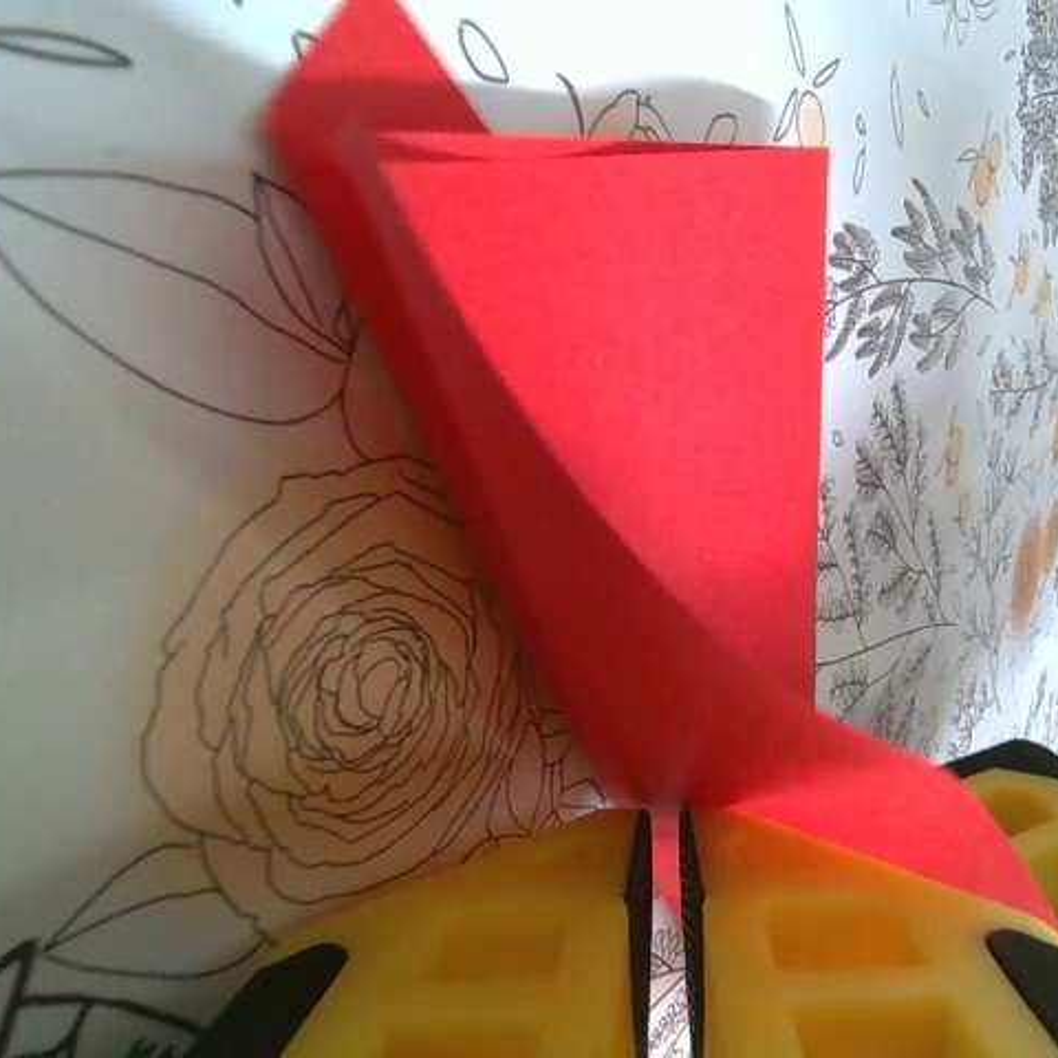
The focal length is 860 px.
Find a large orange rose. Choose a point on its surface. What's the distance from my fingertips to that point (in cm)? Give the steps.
Where the fingertips would meet: pixel (665, 844), depth ≈ 9.4 cm
Large orange rose: pixel (349, 732), depth ≈ 7.1 cm
Ahead = object depth - fingertip depth = 7.1 - 9.4 = -2.3 cm
Right of the fingertips ≈ -2.7 cm
Down from the fingertips ≈ -1.7 cm
Distance = √(ahead² + right² + down²) = √((-2.3)² + (-2.7)² + (-1.7)²) = 3.9 cm
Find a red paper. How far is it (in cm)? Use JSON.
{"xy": [594, 314], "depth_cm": 8.1}
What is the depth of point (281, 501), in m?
0.064
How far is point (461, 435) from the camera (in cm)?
7.2
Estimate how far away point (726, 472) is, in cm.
10.1
